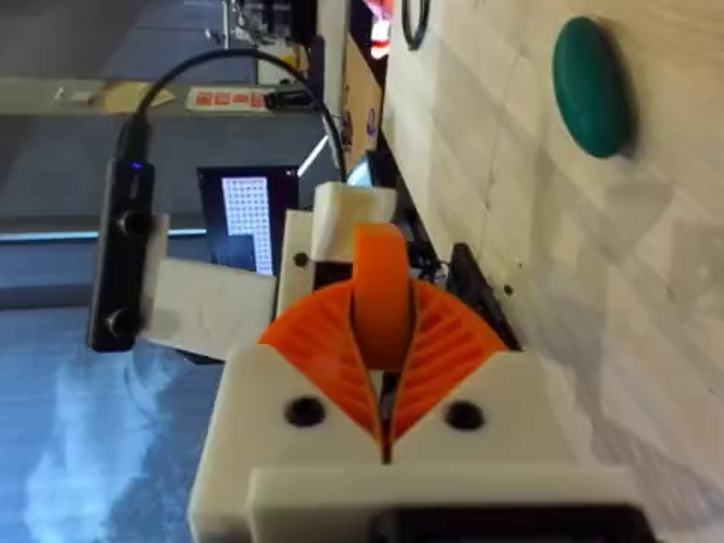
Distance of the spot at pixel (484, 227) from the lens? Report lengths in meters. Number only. 0.516
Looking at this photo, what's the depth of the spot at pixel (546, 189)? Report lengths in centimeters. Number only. 39.7
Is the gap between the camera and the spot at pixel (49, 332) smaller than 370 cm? Yep.
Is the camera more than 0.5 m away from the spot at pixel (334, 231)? Nope.
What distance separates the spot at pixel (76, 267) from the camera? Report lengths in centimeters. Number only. 307.4
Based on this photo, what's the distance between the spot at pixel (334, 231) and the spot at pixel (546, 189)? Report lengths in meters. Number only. 0.191
